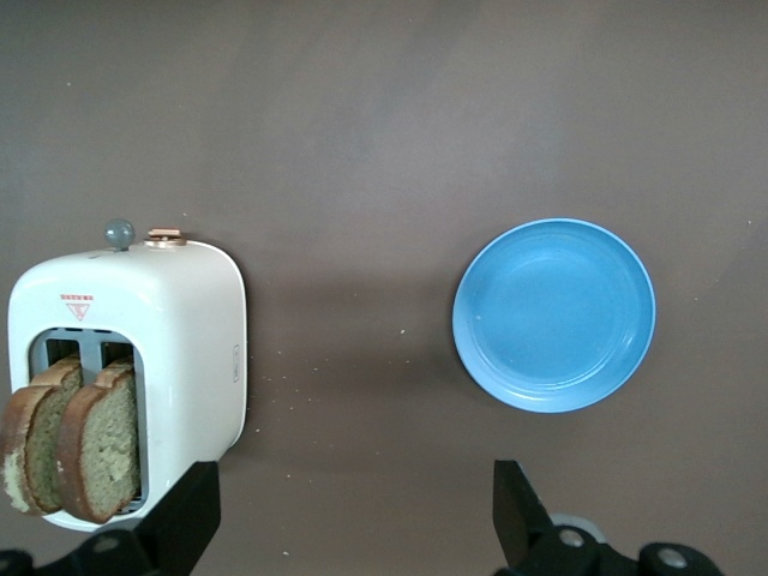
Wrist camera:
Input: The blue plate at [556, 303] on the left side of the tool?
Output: no
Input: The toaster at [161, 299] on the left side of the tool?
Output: yes
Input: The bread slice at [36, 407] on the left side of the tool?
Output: yes
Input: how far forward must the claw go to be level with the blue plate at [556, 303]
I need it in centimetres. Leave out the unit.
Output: 31.7
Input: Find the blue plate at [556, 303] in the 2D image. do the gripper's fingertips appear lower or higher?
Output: lower
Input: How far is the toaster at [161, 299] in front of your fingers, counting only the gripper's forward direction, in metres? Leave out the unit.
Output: 0.178
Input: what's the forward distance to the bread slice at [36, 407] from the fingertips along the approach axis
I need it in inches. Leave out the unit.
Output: 5.6
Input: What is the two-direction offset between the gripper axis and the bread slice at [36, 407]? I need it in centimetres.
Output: 22.6 to the left, 2.7 down
